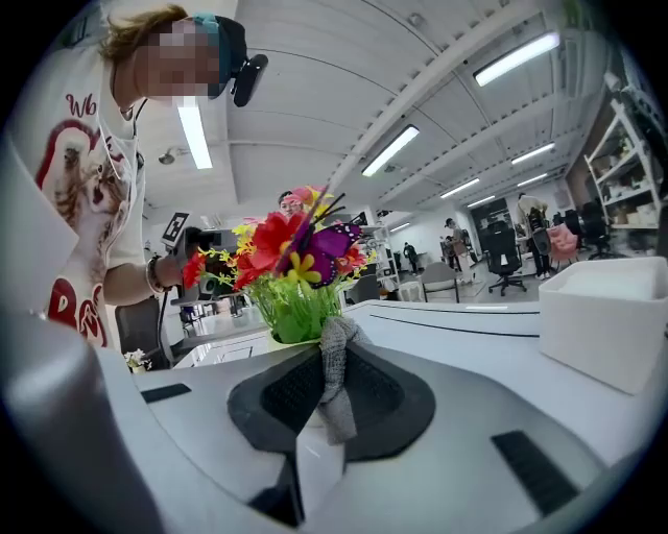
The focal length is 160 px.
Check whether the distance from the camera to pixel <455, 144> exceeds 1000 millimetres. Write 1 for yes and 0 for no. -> 1
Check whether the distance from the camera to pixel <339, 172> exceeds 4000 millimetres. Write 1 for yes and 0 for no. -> 0
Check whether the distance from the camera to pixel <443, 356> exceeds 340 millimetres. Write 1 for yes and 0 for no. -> 0
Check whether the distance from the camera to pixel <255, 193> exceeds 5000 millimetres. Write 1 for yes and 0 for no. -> 0
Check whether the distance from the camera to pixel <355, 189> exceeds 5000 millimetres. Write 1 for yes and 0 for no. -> 0
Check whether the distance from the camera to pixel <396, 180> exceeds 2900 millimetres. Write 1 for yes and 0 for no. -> 1
